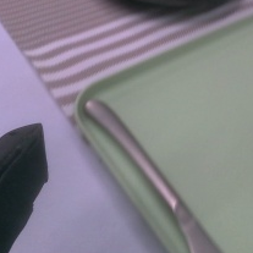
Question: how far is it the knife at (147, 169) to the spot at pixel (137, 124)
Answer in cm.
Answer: 4.0 centimetres

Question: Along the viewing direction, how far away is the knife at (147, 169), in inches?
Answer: 7.3 inches

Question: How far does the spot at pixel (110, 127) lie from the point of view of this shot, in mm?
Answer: 206 millimetres

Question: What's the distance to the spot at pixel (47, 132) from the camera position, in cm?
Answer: 20.7 centimetres

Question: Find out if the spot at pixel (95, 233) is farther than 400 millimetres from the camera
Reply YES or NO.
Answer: NO

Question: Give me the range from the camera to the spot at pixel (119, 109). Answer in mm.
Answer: 218 millimetres

